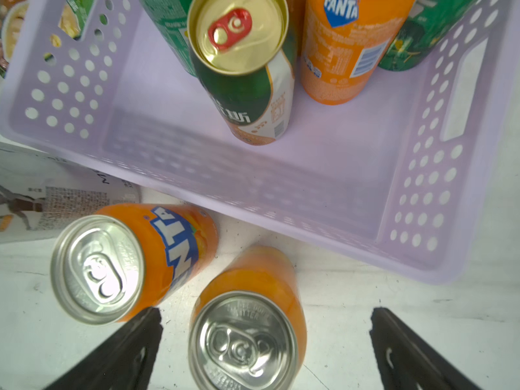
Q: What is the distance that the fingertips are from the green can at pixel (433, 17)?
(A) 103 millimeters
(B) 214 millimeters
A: (B) 214 millimeters
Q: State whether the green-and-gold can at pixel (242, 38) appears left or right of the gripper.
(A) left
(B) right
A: (A) left
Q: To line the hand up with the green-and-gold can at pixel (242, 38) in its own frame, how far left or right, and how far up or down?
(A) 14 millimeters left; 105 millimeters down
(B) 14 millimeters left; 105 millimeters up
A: (B) 14 millimeters left; 105 millimeters up
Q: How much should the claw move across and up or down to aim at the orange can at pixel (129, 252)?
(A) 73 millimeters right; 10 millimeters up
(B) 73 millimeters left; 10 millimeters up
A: (B) 73 millimeters left; 10 millimeters up
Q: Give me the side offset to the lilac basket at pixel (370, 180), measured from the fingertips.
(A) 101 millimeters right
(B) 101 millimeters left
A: (A) 101 millimeters right
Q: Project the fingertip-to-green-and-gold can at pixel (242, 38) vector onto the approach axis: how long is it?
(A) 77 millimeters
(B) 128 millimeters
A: (A) 77 millimeters
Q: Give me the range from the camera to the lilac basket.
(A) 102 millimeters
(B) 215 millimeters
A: (B) 215 millimeters
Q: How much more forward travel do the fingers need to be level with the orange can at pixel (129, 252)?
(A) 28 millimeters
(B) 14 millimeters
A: (A) 28 millimeters
